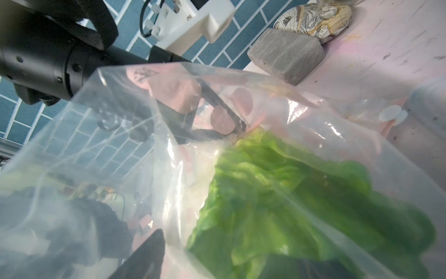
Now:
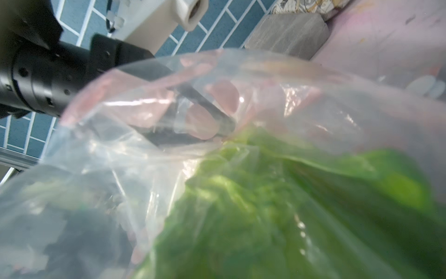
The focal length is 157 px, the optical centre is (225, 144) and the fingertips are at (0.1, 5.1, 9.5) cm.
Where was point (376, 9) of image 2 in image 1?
[363, 42]
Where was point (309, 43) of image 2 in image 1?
[308, 61]
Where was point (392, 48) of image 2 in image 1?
[372, 77]
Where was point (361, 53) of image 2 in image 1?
[349, 77]
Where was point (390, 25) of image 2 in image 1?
[372, 57]
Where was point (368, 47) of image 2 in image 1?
[354, 72]
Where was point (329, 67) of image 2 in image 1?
[323, 85]
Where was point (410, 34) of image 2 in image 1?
[385, 68]
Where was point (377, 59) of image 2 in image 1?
[361, 84]
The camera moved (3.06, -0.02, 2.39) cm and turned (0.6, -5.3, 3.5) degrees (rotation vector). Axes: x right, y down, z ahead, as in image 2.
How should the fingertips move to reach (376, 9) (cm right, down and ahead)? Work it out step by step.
In image 1: (363, 42)
Lens distortion: small
Corrected for the turn = (363, 42) rotated by (-0.6, 5.3, -3.5) degrees = (383, 26)
Disparity in y = 26 - 9 = 17 px
Pixels from centre = 26 - 144 = -118 px
Depth = (focal length × move down - pixels from centre × move ahead) / disparity = (157 × (-0.02) - (-118) × 2.39) / 17 = (-3.14 - (-282.02)) / 17 = 278.88 / 17 = 16.4 cm
Right of the camera ≈ 15.9 cm
Down from the camera ≈ -13.2 cm
Offset = (right, down, depth) - fingertips = (15.9, -13.2, 16.4) - (0.1, 5.1, 9.5) = (15.8, -18.3, 6.9) cm
Would closing now pinch that exact spot? no
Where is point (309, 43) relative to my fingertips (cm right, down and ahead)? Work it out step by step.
In image 1: (308, 61)
Lens distortion: small
Corrected for the turn = (308, 61) rotated by (-0.6, 5.3, -3.5) degrees = (321, 53)
Disparity in x = 321 - 309 = 12 px
Pixels from centre = 321 - 225 = 96 px
Depth = (focal length × move right - pixels from centre × move ahead) / disparity = (157 × 3.06 - 96 × 2.39) / 12 = (480.42 - 229.44) / 12 = 250.98 / 12 = 20.9 cm
Right of the camera ≈ 11.3 cm
Down from the camera ≈ -12.7 cm
Offset = (right, down, depth) - fingertips = (11.3, -12.7, 20.9) - (0.1, 5.1, 9.5) = (11.2, -17.8, 11.4) cm
Would closing now pinch that exact spot? no
